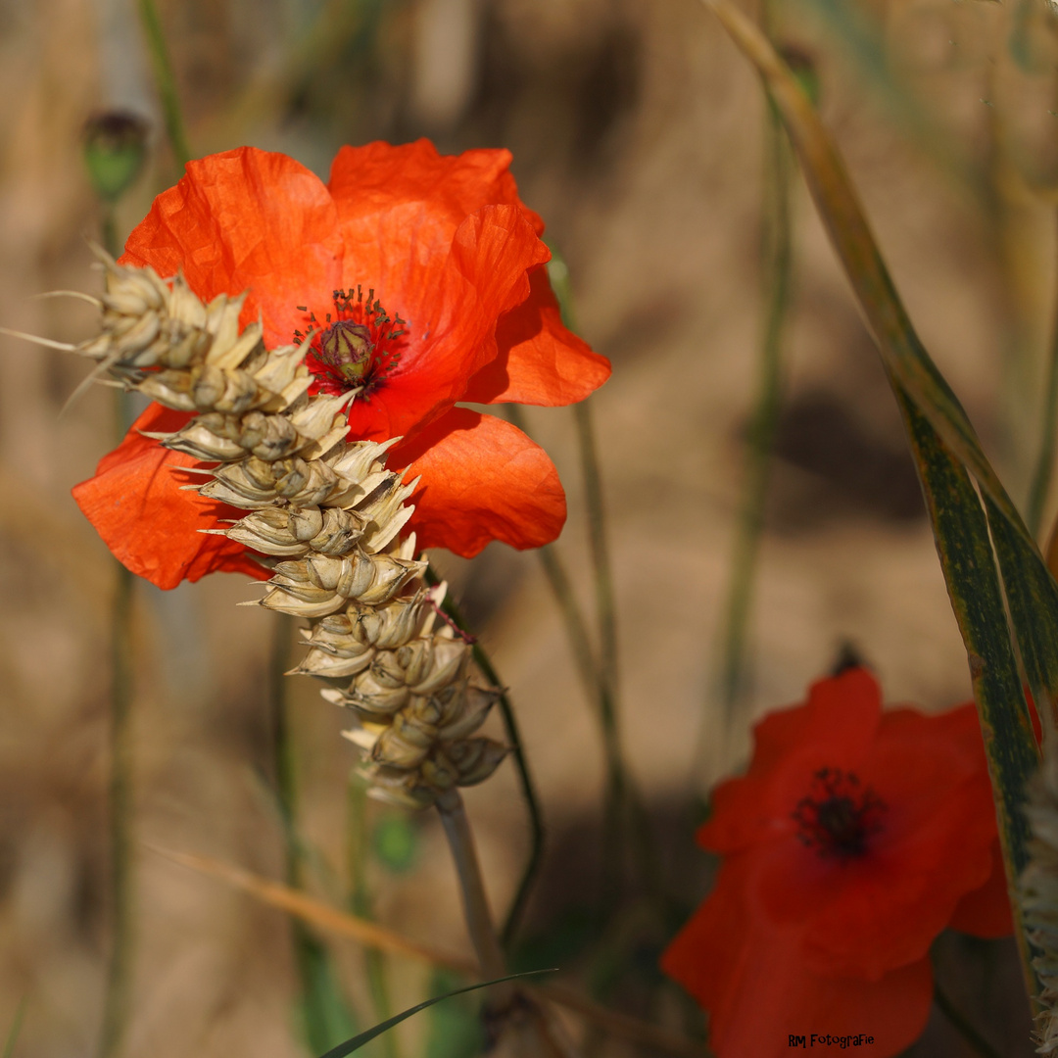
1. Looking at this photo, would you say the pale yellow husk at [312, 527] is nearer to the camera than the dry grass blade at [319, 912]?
Yes.
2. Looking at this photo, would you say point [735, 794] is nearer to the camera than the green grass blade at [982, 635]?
No.
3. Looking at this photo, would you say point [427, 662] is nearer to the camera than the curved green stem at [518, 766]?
Yes.
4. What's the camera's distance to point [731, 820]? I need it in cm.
Looks like 21.8 centimeters.
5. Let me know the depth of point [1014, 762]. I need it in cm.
Roughly 16.3 centimeters.
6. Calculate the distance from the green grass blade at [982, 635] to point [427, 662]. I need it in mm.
The distance is about 60 millimeters.
